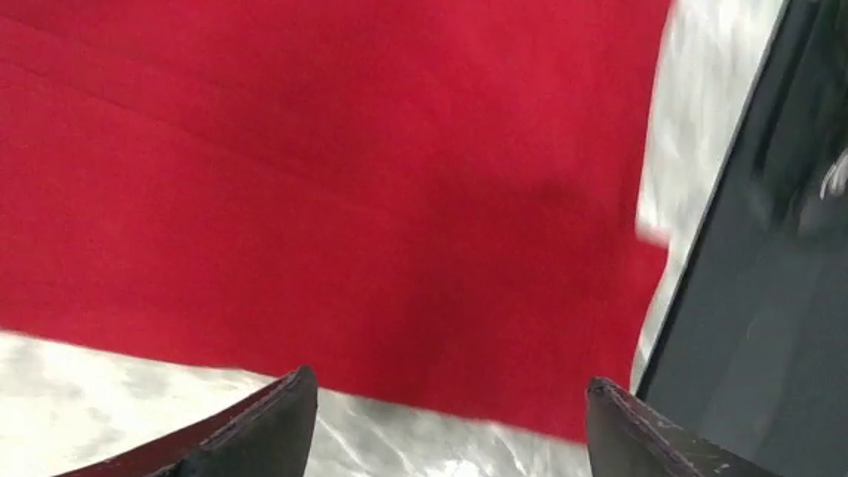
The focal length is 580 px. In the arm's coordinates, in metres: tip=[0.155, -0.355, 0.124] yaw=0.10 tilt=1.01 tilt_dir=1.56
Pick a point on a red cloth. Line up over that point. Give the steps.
Red cloth: pixel (358, 168)
Spot straight below the gripper: (416, 388)
Offset right in the image ~ -0.029 m
Offset up in the image ~ 0.095 m
Image right, in the arm's axes = (cos(yaw), sin(yaw)) = (cos(0.10), sin(0.10)) = (0.995, 0.100)
Image up, in the arm's axes = (-sin(yaw), cos(yaw)) = (-0.100, 0.995)
Move = offset right * image right + offset up * image up = -0.029 * (0.995, 0.100) + 0.095 * (-0.100, 0.995) = (-0.038, 0.092) m
Target = tip + move = (0.155, -0.355) + (-0.038, 0.092) = (0.117, -0.263) m
Distance to move = sqrt((-0.038)**2 + 0.092**2) = 0.100 m
Lined up before moving (within 0.02 m)? 0.100 >= 0.02, so no
